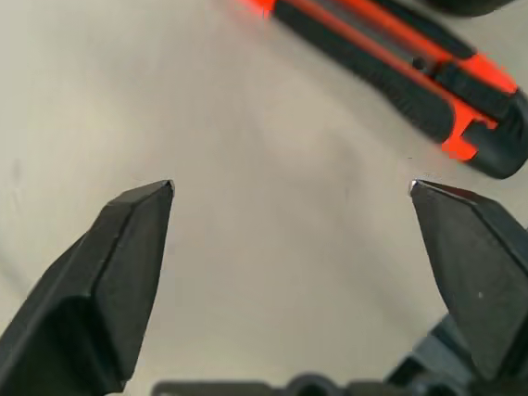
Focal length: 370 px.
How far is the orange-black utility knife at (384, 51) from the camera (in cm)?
13.9
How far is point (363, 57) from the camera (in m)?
0.140
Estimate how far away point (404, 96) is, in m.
0.142
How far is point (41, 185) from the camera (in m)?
0.135
